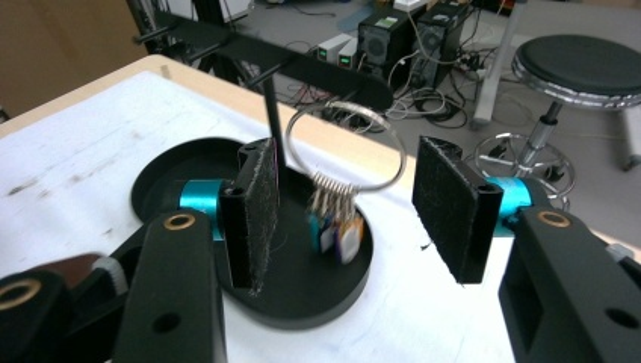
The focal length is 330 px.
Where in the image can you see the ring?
[343, 150]

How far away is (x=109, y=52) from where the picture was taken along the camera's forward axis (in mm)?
1740

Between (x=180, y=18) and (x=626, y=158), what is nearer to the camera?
(x=180, y=18)

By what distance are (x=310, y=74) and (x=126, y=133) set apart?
385 mm

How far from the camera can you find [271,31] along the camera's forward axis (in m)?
2.31

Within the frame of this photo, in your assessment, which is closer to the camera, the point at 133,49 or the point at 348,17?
the point at 133,49

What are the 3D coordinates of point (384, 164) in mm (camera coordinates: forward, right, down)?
(444, 87, -23)

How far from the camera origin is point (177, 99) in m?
0.56

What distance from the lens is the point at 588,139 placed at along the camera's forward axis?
1433 mm

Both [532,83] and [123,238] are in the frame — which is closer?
[123,238]

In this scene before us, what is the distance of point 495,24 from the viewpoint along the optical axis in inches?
86.38

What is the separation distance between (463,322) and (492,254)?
0.08 metres

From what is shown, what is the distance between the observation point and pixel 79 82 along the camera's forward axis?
1.69m

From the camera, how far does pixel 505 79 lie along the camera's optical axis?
1755 mm

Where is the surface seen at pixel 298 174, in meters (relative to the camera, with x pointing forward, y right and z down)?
(0.383, -0.025, -0.007)

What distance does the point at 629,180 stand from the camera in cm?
126.9

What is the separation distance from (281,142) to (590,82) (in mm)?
811

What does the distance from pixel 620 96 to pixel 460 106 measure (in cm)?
87.8
